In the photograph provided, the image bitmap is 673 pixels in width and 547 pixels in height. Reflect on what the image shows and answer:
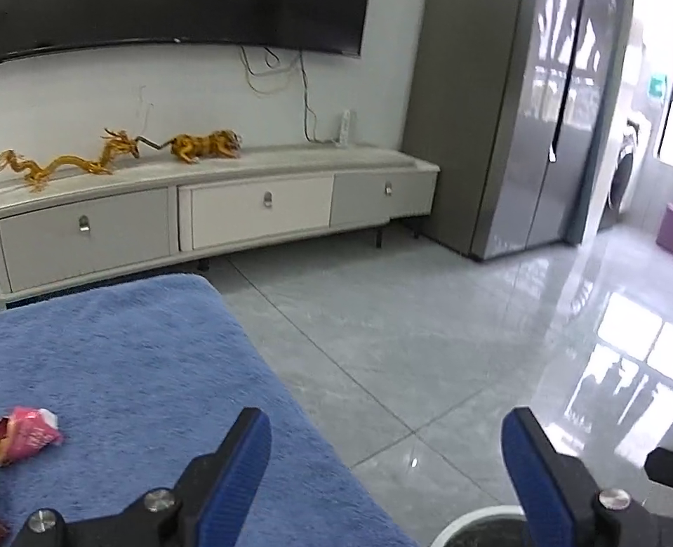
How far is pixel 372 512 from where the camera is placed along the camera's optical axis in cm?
26.6

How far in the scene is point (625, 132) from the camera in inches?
95.28

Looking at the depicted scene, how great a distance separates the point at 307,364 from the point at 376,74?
1386 millimetres

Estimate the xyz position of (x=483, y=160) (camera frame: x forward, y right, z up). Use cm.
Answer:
(174.0, 62.1, 49.6)

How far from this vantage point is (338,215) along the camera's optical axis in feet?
5.589

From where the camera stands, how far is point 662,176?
2.841 meters

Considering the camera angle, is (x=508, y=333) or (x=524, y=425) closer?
(x=524, y=425)

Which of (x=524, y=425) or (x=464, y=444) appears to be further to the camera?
(x=464, y=444)

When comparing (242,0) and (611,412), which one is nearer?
(611,412)

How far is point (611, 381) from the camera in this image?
117.2cm

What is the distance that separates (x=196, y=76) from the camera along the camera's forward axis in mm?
1397

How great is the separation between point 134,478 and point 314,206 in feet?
4.616

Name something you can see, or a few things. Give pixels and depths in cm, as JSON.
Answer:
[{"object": "white TV cabinet", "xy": [211, 213], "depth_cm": 137.9}, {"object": "blue towel-covered table", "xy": [127, 361], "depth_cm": 37.7}, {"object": "grey fridge", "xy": [520, 73], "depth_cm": 149.7}]

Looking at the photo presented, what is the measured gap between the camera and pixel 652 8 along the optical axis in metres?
2.339

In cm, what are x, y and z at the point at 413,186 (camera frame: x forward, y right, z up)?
(187.4, 33.8, 39.0)

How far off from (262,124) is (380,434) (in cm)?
126.3

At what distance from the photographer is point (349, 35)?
1.591 meters

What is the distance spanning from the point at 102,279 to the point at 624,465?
1.590 metres
